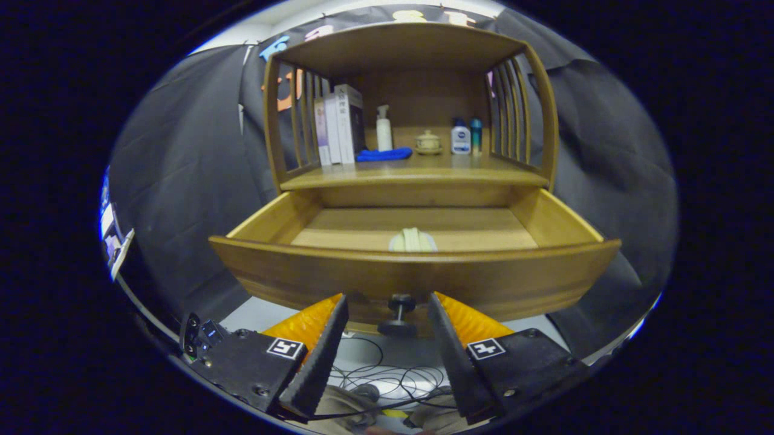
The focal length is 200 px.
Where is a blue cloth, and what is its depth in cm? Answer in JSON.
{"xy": [401, 153], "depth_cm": 49.4}
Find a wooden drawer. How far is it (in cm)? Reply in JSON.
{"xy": [522, 257], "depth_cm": 11.3}
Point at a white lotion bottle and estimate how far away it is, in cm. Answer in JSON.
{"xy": [383, 122], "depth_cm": 52.9}
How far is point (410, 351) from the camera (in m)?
0.441
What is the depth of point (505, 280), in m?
0.125
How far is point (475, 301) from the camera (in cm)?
14.2
